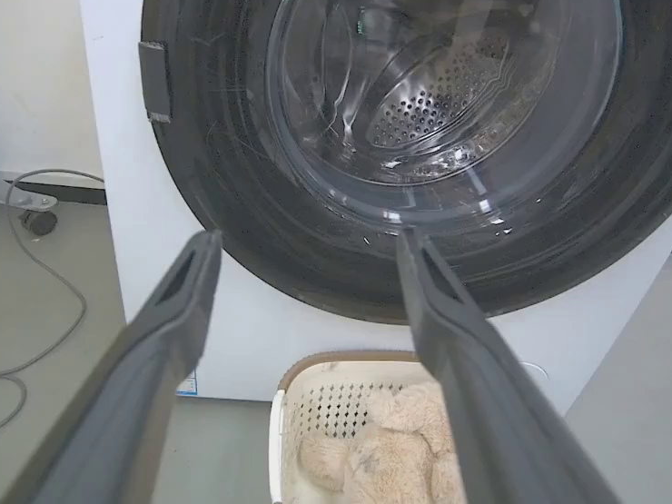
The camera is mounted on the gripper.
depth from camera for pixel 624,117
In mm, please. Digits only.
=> 393
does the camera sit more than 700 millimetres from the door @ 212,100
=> no
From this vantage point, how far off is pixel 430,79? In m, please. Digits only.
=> 0.431
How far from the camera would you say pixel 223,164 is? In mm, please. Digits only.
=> 393
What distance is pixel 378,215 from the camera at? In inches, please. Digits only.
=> 19.1
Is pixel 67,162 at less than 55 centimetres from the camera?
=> no
